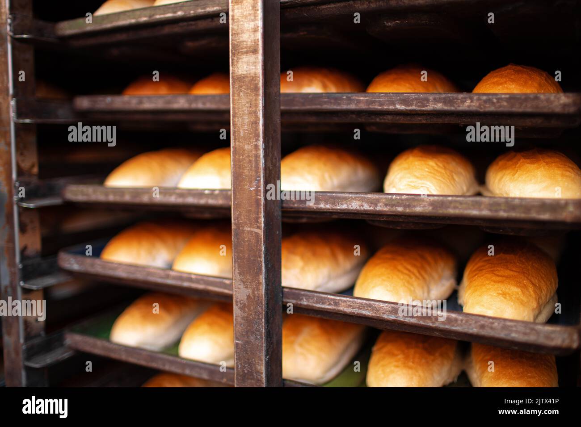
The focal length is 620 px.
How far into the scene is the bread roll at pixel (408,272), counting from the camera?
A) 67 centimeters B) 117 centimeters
A) 67 centimeters
